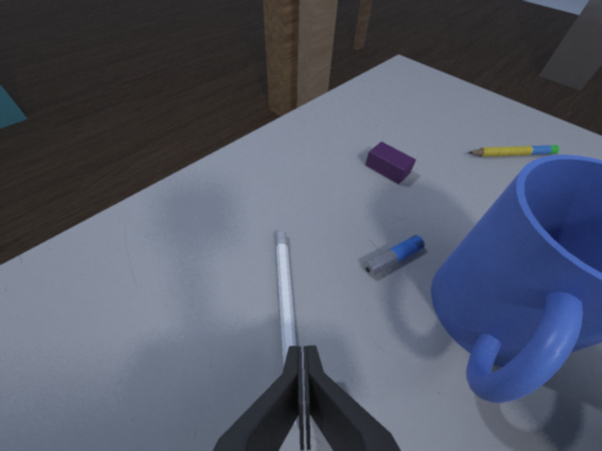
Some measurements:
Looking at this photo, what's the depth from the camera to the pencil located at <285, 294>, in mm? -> Approx. 174 mm
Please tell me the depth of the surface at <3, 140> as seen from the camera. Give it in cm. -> Approx. 158 cm
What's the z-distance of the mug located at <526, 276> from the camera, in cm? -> Approx. 11 cm
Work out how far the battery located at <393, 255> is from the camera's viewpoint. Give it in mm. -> Approx. 190 mm
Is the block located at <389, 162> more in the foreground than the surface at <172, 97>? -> Yes
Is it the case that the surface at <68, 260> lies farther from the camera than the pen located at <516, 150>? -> No
